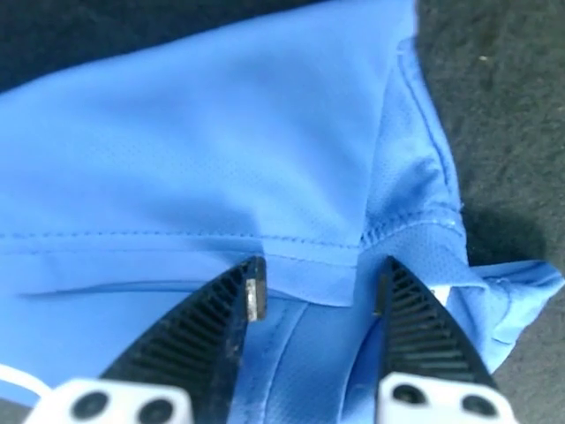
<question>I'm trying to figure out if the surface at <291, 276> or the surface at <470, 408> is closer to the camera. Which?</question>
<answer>The surface at <470, 408>, by the look of it.</answer>
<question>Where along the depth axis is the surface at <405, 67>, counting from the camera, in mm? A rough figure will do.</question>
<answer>109 mm.</answer>
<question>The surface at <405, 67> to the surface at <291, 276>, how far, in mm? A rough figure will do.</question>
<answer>73 mm</answer>
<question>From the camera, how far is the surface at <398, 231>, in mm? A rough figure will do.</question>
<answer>Depth: 125 mm.</answer>
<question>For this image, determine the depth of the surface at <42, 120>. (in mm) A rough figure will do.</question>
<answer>I'd estimate 107 mm.</answer>
